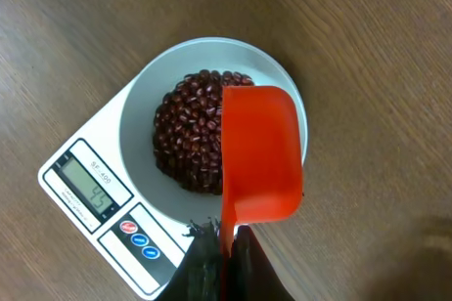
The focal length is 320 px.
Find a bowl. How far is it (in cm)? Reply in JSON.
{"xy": [138, 105], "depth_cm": 21.5}
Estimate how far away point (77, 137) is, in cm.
26.8
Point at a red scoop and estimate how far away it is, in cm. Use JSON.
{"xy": [257, 160], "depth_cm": 9.6}
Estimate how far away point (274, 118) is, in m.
0.101
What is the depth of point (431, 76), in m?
0.278
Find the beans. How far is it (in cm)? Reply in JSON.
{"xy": [185, 140], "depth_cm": 23.5}
